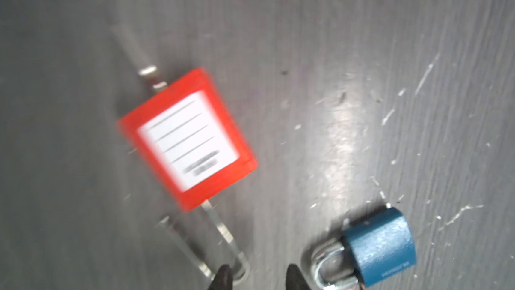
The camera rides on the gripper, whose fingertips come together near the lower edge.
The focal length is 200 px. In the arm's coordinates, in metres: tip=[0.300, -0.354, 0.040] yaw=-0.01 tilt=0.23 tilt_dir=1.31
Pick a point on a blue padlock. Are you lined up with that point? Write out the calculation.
Blue padlock: at (379, 241)
Spot straight below the gripper: (253, 240)
Error right in the picture ≈ 0.072 m
Error up in the picture ≈ 0.004 m
Picture right, in the arm's axes = (cos(yaw), sin(yaw)) = (cos(-0.01), sin(-0.01)) = (1.000, -0.010)
Picture up, in the arm's axes = (-sin(yaw), cos(yaw)) = (0.010, 1.000)
Move = error right × picture right + error up × picture up = 0.072 × (1.000, -0.010) + 0.004 × (0.010, 1.000) = (0.072, 0.003) m
Goal = tip + move = (0.300, -0.354) + (0.072, 0.003) = (0.372, -0.351) m
Distance to move = √(0.072² + 0.003²) = 0.072 m
Lined up (within 0.02 m)? 0.072 ≥ 0.02, so no
